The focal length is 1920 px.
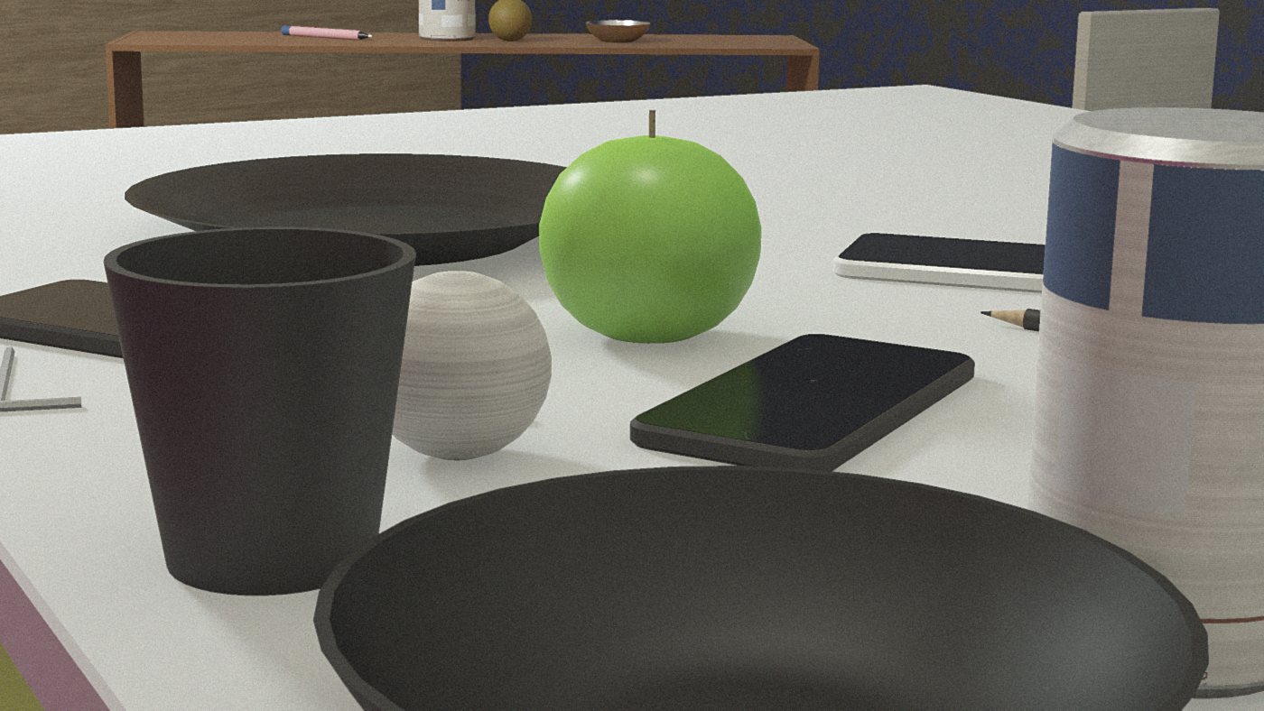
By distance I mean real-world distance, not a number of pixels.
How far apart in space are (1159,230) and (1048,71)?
388.2 centimetres

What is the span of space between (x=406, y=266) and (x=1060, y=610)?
0.176 m

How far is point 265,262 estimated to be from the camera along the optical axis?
51.0 cm

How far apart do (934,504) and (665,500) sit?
62 mm

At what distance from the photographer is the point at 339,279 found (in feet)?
1.472

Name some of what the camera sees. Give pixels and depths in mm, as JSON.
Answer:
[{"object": "cup", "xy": [263, 395], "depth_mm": 450}, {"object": "plate", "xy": [365, 198], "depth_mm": 991}]

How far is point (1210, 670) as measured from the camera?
0.412 meters

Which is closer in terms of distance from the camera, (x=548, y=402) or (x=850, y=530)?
(x=850, y=530)

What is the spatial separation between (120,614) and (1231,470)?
256mm

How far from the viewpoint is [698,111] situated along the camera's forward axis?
4.663 ft

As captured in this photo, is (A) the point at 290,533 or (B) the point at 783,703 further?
(A) the point at 290,533

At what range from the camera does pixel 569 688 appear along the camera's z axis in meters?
0.407

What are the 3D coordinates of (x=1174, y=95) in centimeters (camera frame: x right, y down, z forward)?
(109.4, -52.5, 386.6)

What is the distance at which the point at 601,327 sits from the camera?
0.708 meters

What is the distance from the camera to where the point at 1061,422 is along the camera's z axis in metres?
0.420

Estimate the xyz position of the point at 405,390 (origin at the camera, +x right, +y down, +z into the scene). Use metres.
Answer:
(-0.065, 0.010, 0.552)

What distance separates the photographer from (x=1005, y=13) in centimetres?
419.0

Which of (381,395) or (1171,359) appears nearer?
(1171,359)
